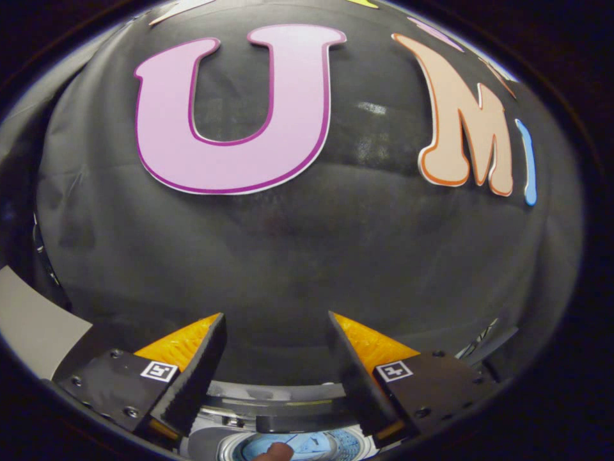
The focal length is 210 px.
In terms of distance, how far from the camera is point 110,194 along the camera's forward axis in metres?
0.194

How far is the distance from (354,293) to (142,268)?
1.002 feet

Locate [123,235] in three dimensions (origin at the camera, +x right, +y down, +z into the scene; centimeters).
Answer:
(-25.6, 0.5, 21.1)

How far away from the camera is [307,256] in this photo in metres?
0.248

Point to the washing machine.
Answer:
[278, 391]

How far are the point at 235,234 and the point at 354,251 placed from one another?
144mm

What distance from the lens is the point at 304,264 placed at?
9.86 inches

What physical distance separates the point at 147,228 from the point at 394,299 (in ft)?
1.210

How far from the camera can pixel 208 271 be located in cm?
24.0

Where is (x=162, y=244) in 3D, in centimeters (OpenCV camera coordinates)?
(-18.4, 1.9, 22.4)

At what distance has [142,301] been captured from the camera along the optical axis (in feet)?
0.791

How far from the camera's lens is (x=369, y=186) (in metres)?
0.223

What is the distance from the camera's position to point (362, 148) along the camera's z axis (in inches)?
8.07

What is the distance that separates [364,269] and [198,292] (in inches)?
8.85

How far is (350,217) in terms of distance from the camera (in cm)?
23.6
